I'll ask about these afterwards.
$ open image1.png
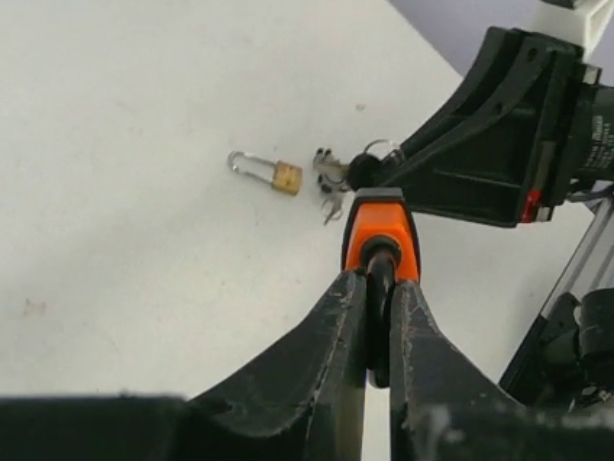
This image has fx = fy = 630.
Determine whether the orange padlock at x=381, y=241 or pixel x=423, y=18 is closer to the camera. orange padlock at x=381, y=241
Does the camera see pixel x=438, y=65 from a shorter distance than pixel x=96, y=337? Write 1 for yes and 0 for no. 0
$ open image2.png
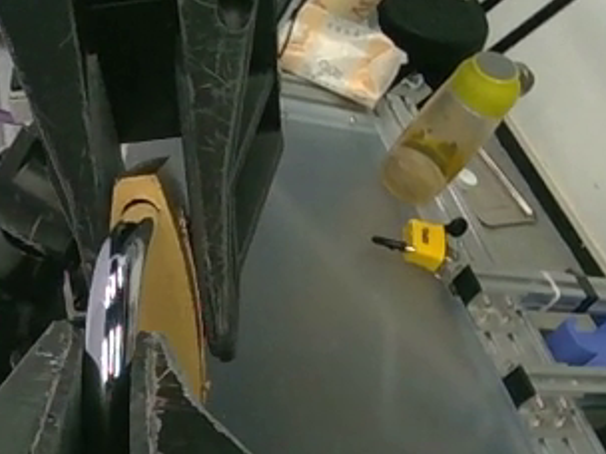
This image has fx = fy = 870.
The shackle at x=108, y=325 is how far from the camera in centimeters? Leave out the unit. 14
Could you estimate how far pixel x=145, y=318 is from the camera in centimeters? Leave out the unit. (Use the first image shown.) 54
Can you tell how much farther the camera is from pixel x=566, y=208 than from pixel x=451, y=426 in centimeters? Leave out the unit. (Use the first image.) 77
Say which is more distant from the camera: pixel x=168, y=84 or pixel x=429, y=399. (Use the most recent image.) pixel x=429, y=399
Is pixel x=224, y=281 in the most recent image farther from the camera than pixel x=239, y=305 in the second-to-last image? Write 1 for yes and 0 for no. 0
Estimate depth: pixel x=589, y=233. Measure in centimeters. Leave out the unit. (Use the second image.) 276
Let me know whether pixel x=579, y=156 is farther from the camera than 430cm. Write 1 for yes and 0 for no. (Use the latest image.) 0
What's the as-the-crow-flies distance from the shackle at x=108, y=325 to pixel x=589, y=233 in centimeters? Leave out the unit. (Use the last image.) 276
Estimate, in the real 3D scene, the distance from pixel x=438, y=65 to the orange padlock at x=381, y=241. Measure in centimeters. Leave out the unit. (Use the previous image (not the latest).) 72
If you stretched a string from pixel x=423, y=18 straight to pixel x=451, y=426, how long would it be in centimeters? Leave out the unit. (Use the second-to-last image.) 90
